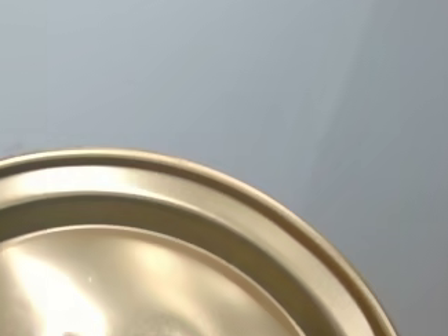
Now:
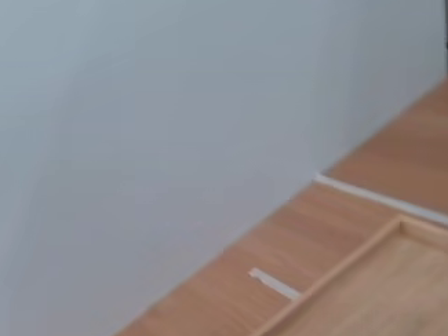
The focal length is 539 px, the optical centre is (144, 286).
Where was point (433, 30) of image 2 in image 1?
out of view
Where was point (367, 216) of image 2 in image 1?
out of view
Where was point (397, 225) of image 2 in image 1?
out of view
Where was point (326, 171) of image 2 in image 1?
out of view
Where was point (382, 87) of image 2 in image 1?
out of view
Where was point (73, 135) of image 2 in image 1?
out of view
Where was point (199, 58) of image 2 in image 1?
hidden
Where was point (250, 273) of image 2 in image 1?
out of view
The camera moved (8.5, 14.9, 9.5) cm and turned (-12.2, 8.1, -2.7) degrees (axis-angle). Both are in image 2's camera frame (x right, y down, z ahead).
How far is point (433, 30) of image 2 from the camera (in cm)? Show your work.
Match in image 1: out of view, so can't triangulate
Depth by eye ~ 66.8 cm
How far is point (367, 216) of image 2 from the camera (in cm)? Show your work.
Match in image 1: out of view, so can't triangulate
Depth by eye ~ 58.6 cm
